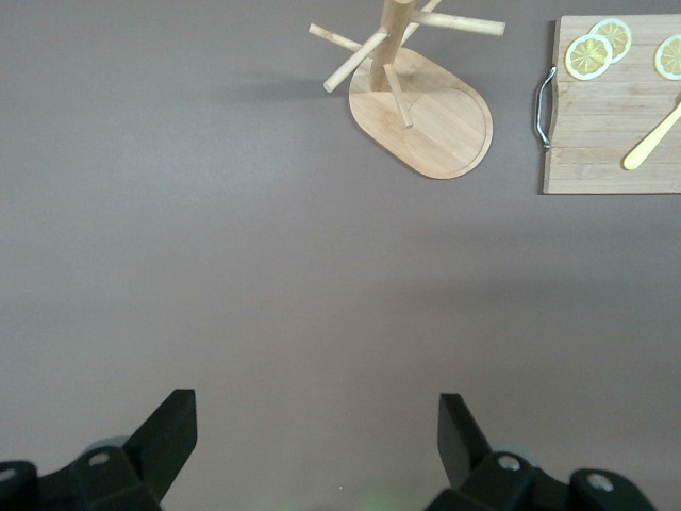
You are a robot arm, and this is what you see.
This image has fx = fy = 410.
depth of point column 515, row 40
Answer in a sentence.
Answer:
Measured from the camera, point column 515, row 40 is 57.3 centimeters away.
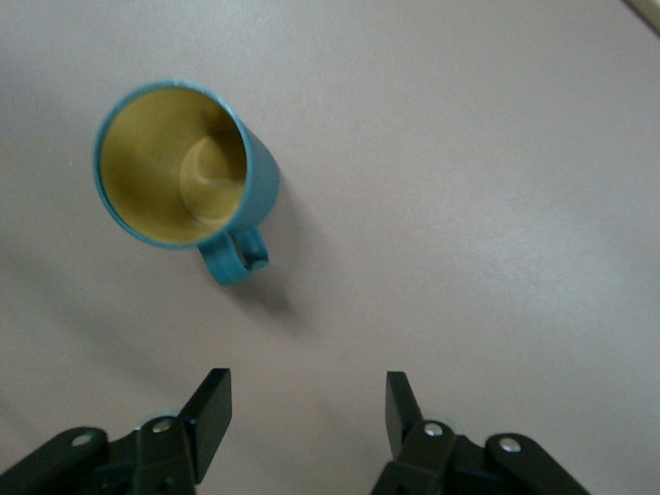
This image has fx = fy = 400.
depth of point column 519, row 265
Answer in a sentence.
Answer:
Measured from the camera, point column 519, row 265 is 28.8 centimeters away.
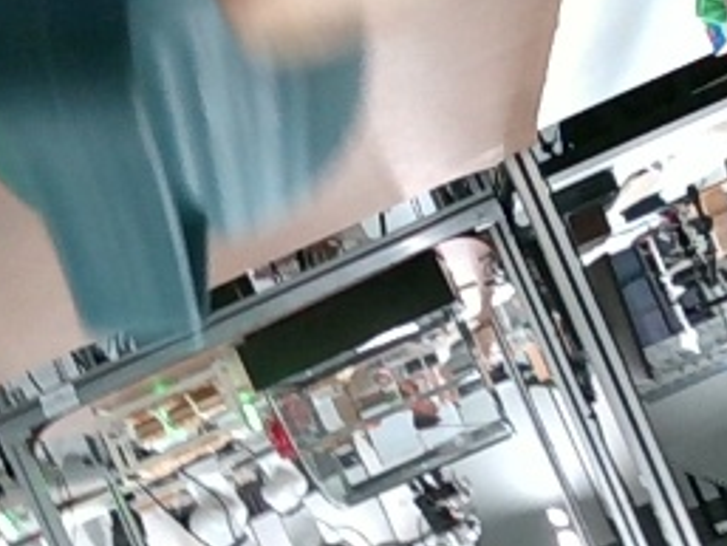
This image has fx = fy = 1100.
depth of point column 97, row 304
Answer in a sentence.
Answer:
Measured from the camera, point column 97, row 304 is 19.8 centimeters away.
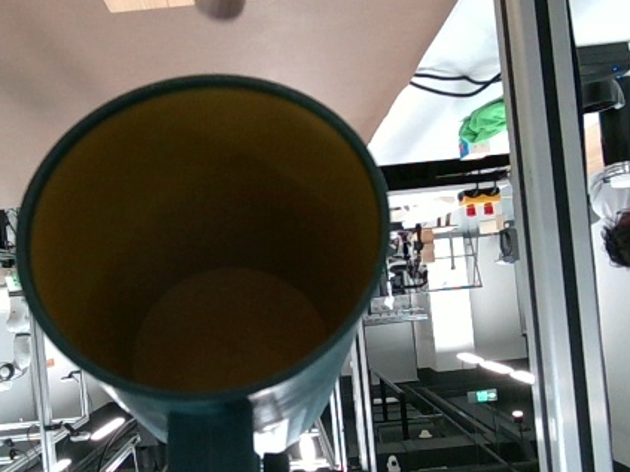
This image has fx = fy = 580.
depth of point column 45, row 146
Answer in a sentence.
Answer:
Measured from the camera, point column 45, row 146 is 108.7 centimeters away.
